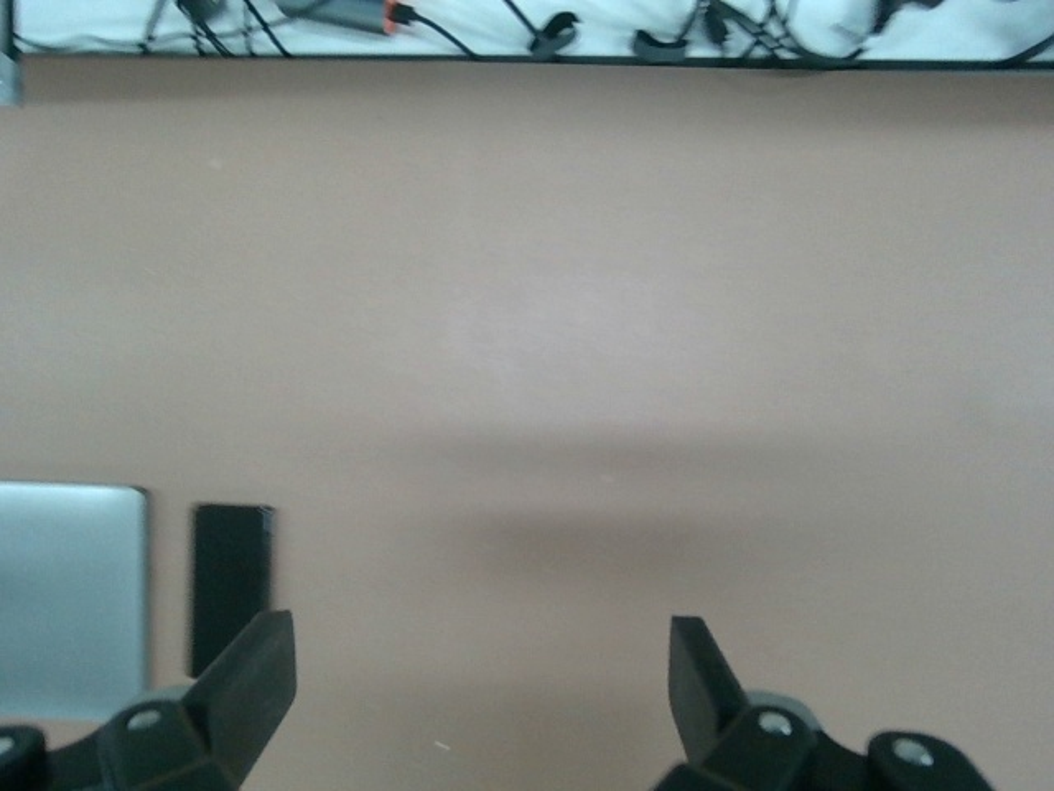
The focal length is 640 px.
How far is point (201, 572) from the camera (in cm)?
56.1
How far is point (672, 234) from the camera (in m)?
0.531
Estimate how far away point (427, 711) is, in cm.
55.7
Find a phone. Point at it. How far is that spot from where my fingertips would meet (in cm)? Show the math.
Where the fingertips would meet: pixel (489, 630), depth ≈ 16.4 cm
Phone: pixel (233, 534), depth ≈ 55.8 cm
Ahead = object depth − fingertip depth = 55.8 − 16.4 = 39.4 cm
Right of the fingertips ≈ -25.2 cm
Down from the fingertips ≈ 6.1 cm
Total distance = √(ahead² + right² + down²) = √(39.4² + (-25.2)² + 6.1²) = 47.2 cm
